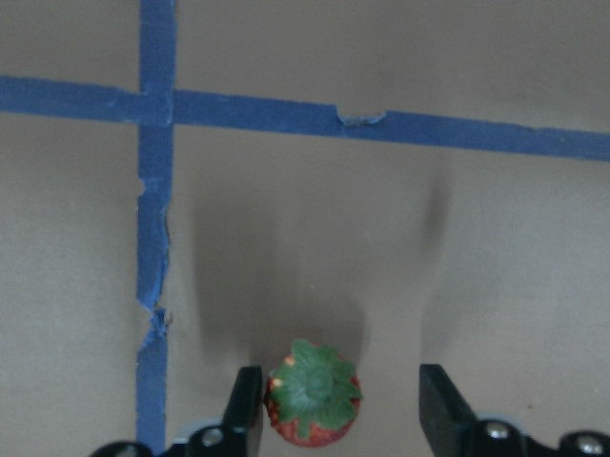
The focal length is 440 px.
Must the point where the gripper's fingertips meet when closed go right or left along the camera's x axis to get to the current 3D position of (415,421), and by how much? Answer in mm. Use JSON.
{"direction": "right", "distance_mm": 31}

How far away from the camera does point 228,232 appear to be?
141 mm

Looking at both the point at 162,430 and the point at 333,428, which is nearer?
the point at 333,428

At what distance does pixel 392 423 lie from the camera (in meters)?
0.172

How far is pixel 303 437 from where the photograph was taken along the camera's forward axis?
13.0 centimetres

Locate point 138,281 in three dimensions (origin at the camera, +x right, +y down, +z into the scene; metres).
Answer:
(-0.053, 0.016, 0.139)

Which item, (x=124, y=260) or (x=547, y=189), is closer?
(x=124, y=260)

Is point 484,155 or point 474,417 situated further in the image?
point 484,155

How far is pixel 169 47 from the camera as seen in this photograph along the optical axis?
0.124 meters

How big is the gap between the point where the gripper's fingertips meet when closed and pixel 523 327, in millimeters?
77

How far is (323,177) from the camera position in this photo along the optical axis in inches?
5.62

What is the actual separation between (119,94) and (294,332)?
0.093 meters

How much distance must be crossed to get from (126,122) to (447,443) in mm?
133

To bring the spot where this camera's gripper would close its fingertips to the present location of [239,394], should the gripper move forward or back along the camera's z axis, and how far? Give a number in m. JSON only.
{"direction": "back", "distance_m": 0.026}

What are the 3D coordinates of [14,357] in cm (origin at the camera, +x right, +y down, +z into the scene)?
(-9.0, 4.0, 13.6)

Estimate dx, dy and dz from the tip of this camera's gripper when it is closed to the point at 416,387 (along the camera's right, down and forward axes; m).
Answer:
(0.030, 0.003, 0.010)

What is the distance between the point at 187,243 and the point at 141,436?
2.79 inches

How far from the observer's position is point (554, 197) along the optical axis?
0.531 ft

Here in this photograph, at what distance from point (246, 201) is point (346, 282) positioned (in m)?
0.045

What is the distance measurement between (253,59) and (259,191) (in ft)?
0.129

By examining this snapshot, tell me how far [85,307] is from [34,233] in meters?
0.027

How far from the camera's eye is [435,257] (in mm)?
158

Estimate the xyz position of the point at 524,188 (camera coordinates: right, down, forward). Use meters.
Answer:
(0.078, -0.015, 0.158)

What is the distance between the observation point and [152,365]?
146mm

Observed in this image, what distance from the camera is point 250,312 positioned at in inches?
5.86
